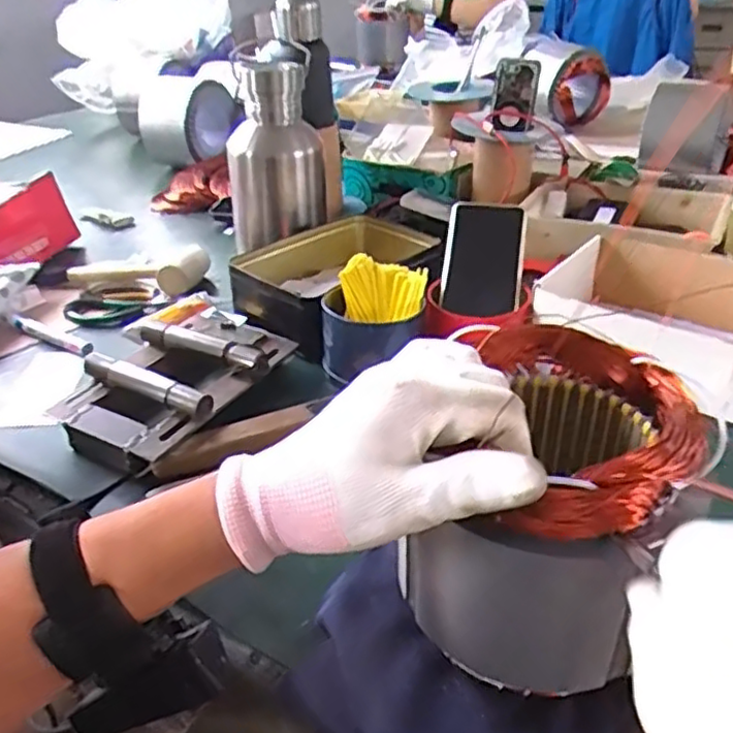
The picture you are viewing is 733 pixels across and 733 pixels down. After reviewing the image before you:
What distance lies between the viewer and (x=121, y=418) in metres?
0.599

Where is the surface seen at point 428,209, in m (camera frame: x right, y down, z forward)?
(0.093, -0.233, 1.026)

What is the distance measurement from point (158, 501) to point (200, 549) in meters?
0.031

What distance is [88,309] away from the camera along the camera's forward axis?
836 mm

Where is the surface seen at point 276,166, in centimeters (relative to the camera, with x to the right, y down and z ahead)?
(-11.3, -25.1, 87.0)

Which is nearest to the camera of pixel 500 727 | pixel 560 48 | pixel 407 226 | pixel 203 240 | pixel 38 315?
pixel 500 727

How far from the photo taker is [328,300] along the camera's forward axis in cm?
68.4

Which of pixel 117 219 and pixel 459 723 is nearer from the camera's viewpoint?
pixel 459 723

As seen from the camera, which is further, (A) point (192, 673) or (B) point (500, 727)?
(B) point (500, 727)

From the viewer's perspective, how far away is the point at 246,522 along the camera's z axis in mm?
303

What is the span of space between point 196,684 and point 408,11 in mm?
2092

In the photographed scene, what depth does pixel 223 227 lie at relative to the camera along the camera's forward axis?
1093mm

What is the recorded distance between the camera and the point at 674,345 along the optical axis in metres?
0.596

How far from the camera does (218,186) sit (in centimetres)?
117.6

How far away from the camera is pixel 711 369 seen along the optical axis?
59.2cm

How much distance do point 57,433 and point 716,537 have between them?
0.559 meters

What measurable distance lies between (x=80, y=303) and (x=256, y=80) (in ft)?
1.157

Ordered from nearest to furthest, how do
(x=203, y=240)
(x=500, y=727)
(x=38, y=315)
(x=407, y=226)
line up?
1. (x=500, y=727)
2. (x=38, y=315)
3. (x=407, y=226)
4. (x=203, y=240)

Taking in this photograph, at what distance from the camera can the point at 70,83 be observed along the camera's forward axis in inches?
62.47

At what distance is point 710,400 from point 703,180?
560 millimetres

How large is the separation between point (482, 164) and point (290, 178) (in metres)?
0.290

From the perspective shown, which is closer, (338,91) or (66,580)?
(66,580)

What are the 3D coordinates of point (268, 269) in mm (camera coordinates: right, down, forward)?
(-118, -117, 839)
